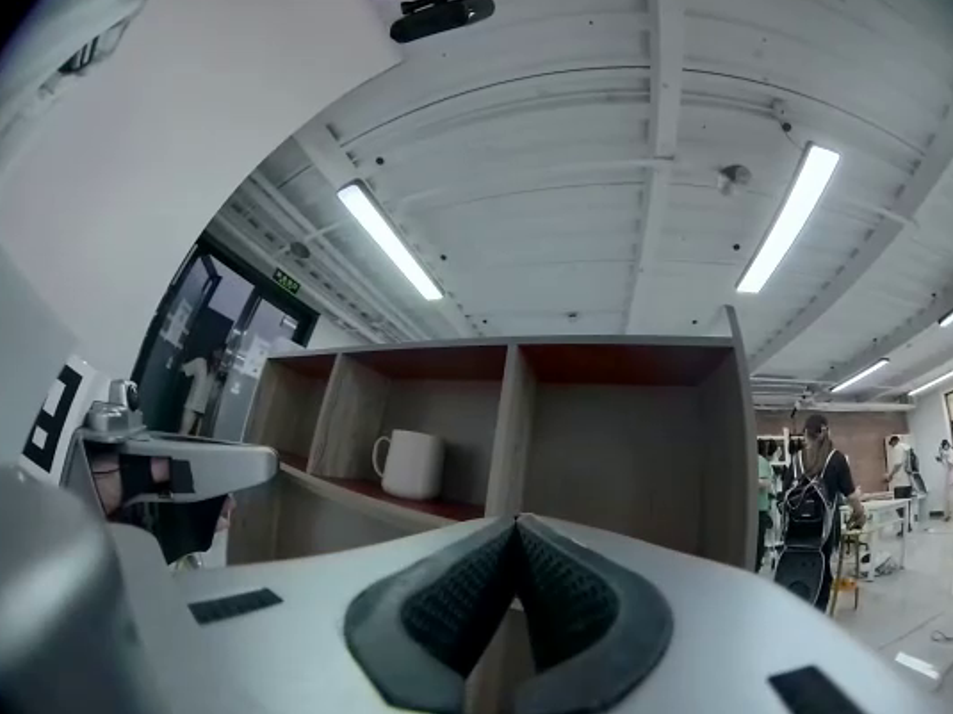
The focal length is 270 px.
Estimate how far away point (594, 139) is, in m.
1.252
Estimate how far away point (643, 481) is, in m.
0.343
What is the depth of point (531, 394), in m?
0.391
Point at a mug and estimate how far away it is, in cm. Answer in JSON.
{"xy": [412, 465], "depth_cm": 34.6}
